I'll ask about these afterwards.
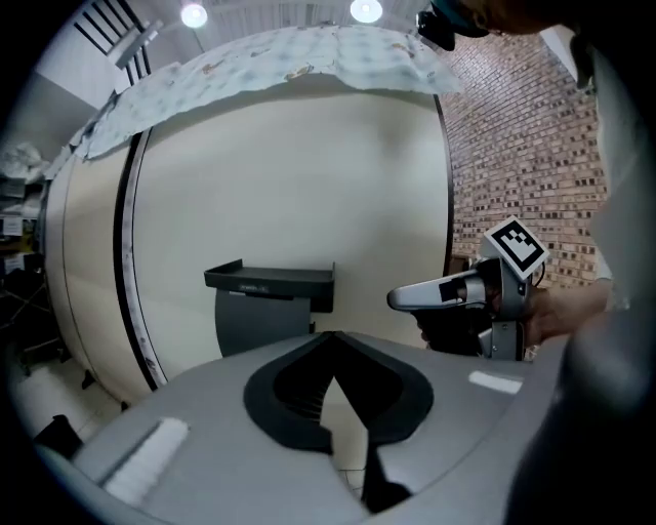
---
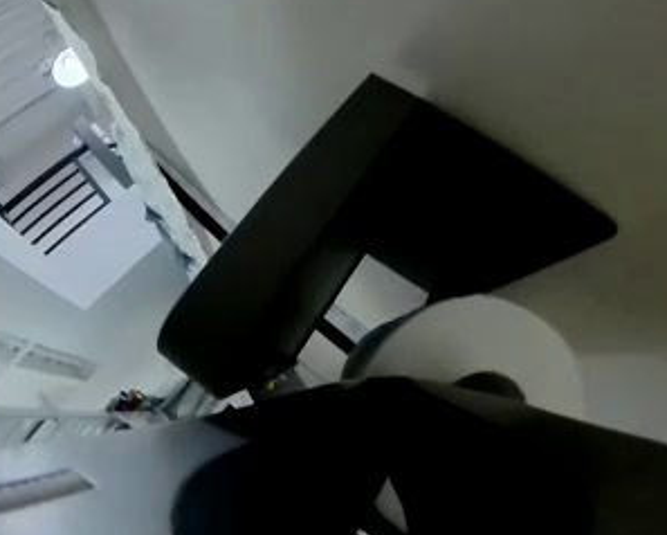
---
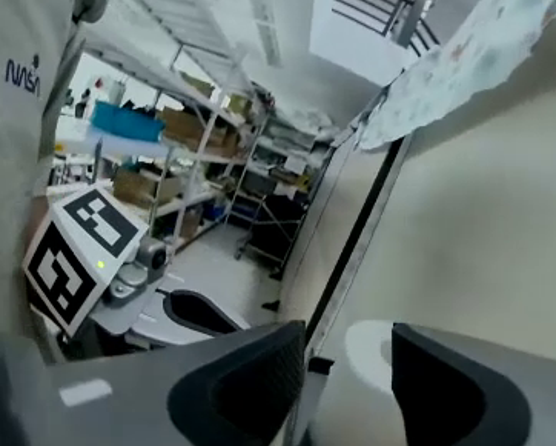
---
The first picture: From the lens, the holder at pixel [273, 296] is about 6.7 in away.
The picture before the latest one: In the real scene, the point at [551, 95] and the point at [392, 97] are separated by 1.9 in, point to point.
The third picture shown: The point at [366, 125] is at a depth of 42.1 in.
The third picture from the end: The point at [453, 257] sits 10.2 in from the camera.
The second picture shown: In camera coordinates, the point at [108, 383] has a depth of 128.0 in.
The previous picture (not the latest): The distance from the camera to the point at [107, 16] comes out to 10.5 in.
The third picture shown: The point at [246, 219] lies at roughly 151.6 in from the camera.
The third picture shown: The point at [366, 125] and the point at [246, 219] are 116.8 in apart.
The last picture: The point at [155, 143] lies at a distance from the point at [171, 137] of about 14.1 in.
